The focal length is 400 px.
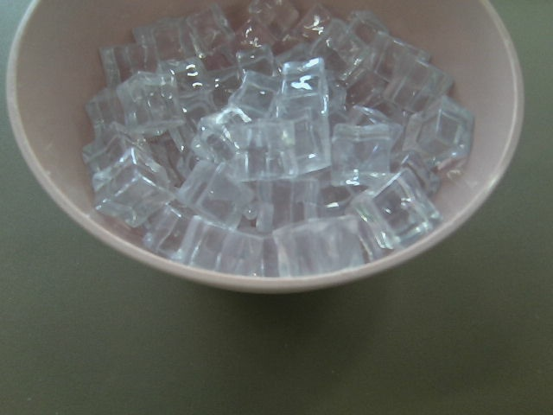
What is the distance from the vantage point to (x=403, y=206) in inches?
6.46

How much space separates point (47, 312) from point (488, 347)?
0.232m

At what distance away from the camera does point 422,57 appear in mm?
204

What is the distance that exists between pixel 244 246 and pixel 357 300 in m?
0.090

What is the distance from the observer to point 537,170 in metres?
0.259

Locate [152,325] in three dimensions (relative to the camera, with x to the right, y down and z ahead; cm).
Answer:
(-6.5, 6.0, 20.8)

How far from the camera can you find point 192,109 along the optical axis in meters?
0.204

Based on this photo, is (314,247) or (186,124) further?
(186,124)

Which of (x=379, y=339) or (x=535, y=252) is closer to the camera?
(x=379, y=339)

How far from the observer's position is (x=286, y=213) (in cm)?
17.8

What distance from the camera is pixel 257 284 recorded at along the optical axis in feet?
0.418

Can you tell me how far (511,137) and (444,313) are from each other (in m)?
0.105

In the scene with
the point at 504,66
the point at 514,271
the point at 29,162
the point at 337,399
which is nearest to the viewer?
the point at 29,162

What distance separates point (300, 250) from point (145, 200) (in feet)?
0.225

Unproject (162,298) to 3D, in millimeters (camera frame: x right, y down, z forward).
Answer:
(-61, 47, 214)

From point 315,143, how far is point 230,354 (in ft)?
0.372

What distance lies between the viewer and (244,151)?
0.185m

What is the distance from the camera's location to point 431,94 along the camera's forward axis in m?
0.197

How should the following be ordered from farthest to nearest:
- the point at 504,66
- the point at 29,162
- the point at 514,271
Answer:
the point at 514,271, the point at 504,66, the point at 29,162

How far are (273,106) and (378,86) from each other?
0.057 meters

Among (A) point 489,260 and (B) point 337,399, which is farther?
(A) point 489,260

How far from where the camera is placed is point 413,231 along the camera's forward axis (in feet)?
0.510

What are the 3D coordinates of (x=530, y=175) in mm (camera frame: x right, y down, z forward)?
(163, -22, 257)
